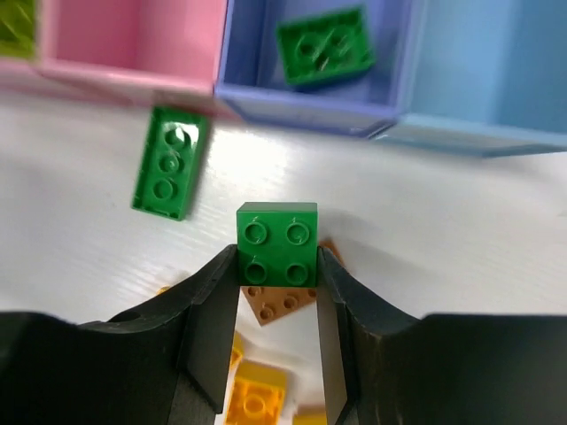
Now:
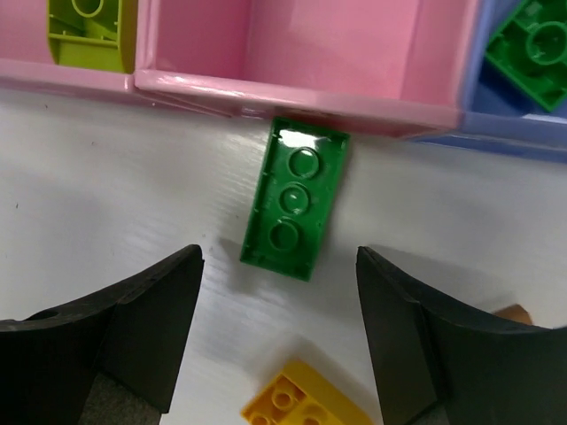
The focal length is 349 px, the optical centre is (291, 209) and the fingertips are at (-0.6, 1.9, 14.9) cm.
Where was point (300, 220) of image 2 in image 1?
[174, 178]
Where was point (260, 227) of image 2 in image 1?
[145, 183]
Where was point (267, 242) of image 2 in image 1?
[151, 194]
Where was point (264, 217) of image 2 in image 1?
[148, 176]
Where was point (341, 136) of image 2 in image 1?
[199, 120]
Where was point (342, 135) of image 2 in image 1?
[198, 119]
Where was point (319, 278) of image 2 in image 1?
[186, 217]
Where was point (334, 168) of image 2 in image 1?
[195, 142]
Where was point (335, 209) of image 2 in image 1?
[199, 172]
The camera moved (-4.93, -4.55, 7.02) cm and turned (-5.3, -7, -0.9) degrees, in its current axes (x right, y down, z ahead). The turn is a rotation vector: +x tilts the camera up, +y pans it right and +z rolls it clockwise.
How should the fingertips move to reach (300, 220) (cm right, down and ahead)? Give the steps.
In image 1: (174, 178)
Lens distortion: small
Corrected for the turn = (174, 178) rotated by (5.3, 7, 0.9) degrees = (219, 145)
Parallax in x = 219 − 300 = -81 px
Pixels from centre = 219 − 291 = -72 px
Depth = (focal length × move right − pixels from centre × move ahead) ÷ parallax = (349 × (-4.93) − (-72) × 7.02) ÷ (-81) = (-1720.57 − (-505.44)) ÷ (-81) = -1215.13 ÷ (-81) = 15.0 cm
Right of the camera = (x − centre x) × depth ÷ focal length = (300 − 291) × 15.0 ÷ 349 = 0.4 cm
Down from the camera = (y − centre y) × depth ÷ focal length = (220 − 209) × 15.0 ÷ 349 = 0.5 cm
Offset = (right, down, depth) − fingertips = (0.4, 0.5, 15.0) − (-0.6, 1.9, 14.9) = (1.0, -1.4, 0.1) cm
Between the fingers? maybe
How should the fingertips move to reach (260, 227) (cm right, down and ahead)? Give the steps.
In image 1: (145, 183)
Lens distortion: small
Corrected for the turn = (145, 183) rotated by (5.3, 7, 0.9) degrees = (192, 150)
Parallax in y = 150 − 227 = -77 px
Pixels from centre = 150 − 209 = -59 px
Depth = (focal length × move down − pixels from centre × move ahead) ÷ parallax = (349 × (-4.55) − (-59) × 7.02) ÷ (-77) = (-1587.95 − (-414.18)) ÷ (-77) = -1173.77 ÷ (-77) = 15.2 cm
Right of the camera = (x − centre x) × depth ÷ focal length = (260 − 291) × 15.2 ÷ 349 = -1.4 cm
Down from the camera = (y − centre y) × depth ÷ focal length = (227 − 209) × 15.2 ÷ 349 = 0.8 cm
Offset = (right, down, depth) − fingertips = (-1.4, 0.8, 15.2) − (-0.6, 1.9, 14.9) = (-0.8, -1.1, 0.3) cm
Between the fingers? maybe
